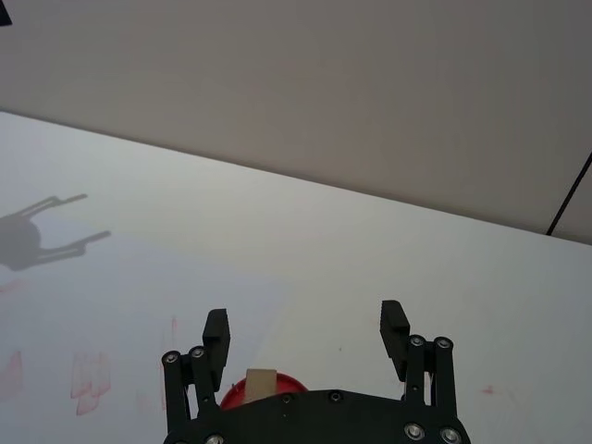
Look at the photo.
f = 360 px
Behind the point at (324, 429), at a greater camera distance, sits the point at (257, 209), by 320 mm.
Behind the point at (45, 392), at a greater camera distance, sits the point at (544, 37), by 63 mm.
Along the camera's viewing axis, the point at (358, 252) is 366 mm out.
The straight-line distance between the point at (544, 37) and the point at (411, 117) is 127 mm.
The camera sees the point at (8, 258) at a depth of 337 mm.
